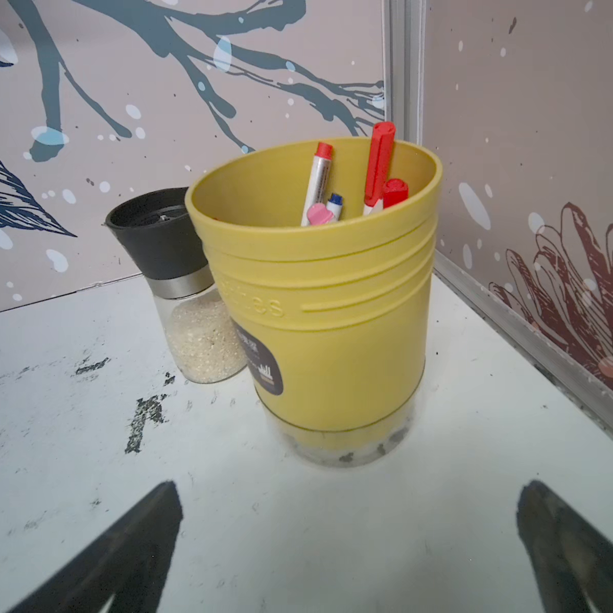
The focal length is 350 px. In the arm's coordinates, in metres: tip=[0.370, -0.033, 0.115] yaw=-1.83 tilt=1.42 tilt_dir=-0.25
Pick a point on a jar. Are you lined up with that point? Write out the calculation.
Jar: at (217, 354)
Where the gripper would land if it went straight down: below the picture
Gap right in the picture ≈ -0.101 m
Gap up in the picture ≈ 0.144 m
Picture right, in the arm's axes = (cos(yaw), sin(yaw)) = (cos(-1.83), sin(-1.83)) = (-0.256, -0.967)
Picture up, in the arm's axes = (-sin(yaw), cos(yaw)) = (0.967, -0.256)
Move = gap right × picture right + gap up × picture up = -0.101 × (-0.256, -0.967) + 0.144 × (0.967, -0.256) = (0.165, 0.061) m
New position = tip + move = (0.370, -0.033) + (0.165, 0.061) = (0.535, 0.028) m
Distance to move = √(0.165² + 0.061²) = 0.176 m
Lined up (within 0.02 m)? 0.176 ≥ 0.02, so no
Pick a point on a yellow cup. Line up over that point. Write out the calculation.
Yellow cup: at (327, 290)
Where the gripper would land if it went straight down: below the picture
Gap right in the picture ≈ -0.005 m
Gap up in the picture ≈ 0.059 m
Picture right, in the arm's axes = (cos(yaw), sin(yaw)) = (cos(-1.83), sin(-1.83)) = (-0.256, -0.967)
Picture up, in the arm's axes = (-sin(yaw), cos(yaw)) = (0.967, -0.256)
Move = gap right × picture right + gap up × picture up = -0.005 × (-0.256, -0.967) + 0.059 × (0.967, -0.256) = (0.058, -0.010) m
New position = tip + move = (0.370, -0.033) + (0.058, -0.010) = (0.428, -0.043) m
Distance to move = √(0.058² + (-0.010)²) = 0.059 m
Lined up before moving (within 0.02 m)? 0.059 ≥ 0.02, so no
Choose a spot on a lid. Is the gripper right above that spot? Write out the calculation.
Lid: at (160, 226)
Where the gripper would land if it went straight down: below the picture
Gap right in the picture ≈ -0.106 m
Gap up in the picture ≈ 0.138 m
Picture right, in the arm's axes = (cos(yaw), sin(yaw)) = (cos(-1.83), sin(-1.83)) = (-0.256, -0.967)
Picture up, in the arm's axes = (-sin(yaw), cos(yaw)) = (0.967, -0.256)
Move = gap right × picture right + gap up × picture up = -0.106 × (-0.256, -0.967) + 0.138 × (0.967, -0.256) = (0.161, 0.067) m
New position = tip + move = (0.370, -0.033) + (0.161, 0.067) = (0.531, 0.034) m
Distance to move = √(0.161² + 0.067²) = 0.174 m
Lined up (within 0.02 m)? 0.174 ≥ 0.02, so no
